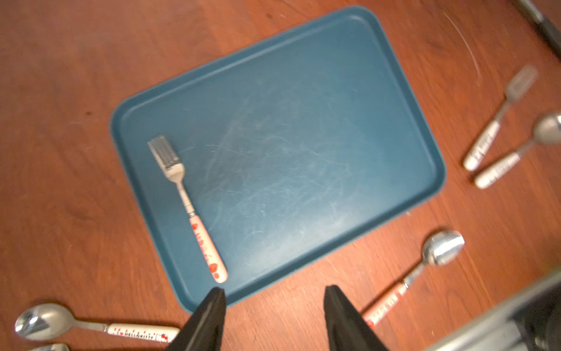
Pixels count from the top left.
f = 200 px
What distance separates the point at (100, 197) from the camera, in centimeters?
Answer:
24.7
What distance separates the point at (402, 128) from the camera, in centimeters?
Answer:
27.4
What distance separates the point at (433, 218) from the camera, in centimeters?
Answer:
27.3
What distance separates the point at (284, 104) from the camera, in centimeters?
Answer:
26.5
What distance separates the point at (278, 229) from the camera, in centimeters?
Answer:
25.4
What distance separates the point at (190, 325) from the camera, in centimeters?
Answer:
6.8
